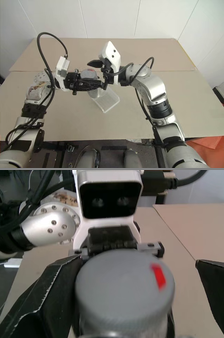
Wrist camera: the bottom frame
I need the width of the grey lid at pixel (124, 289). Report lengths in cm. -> 4.3 centimeters
